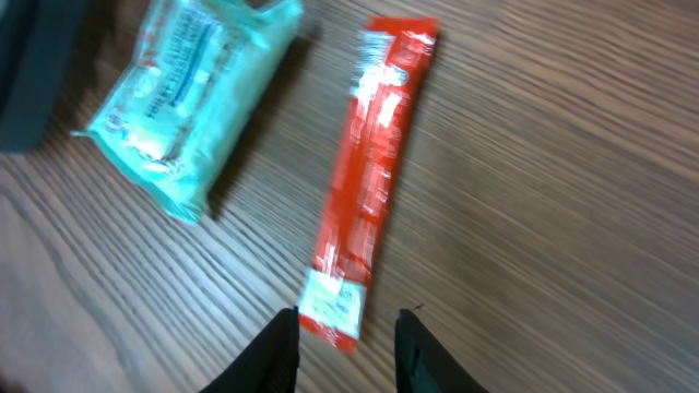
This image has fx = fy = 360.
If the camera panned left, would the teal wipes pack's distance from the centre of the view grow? no
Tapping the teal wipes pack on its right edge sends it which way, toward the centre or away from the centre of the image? away from the centre
